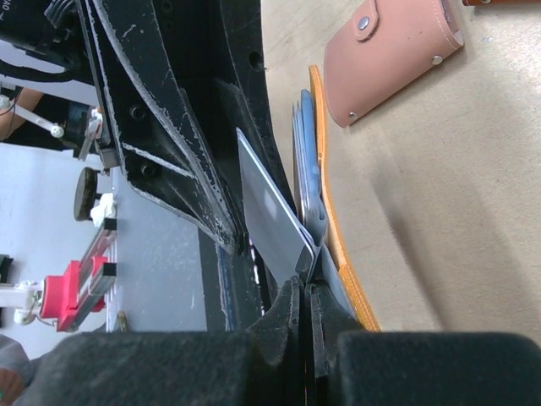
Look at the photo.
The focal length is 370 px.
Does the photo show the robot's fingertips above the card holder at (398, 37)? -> no
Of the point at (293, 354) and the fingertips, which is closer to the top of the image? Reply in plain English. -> The fingertips are nearer the top of the image than the point at (293, 354).
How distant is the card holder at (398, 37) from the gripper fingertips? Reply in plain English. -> approx 18.3 cm
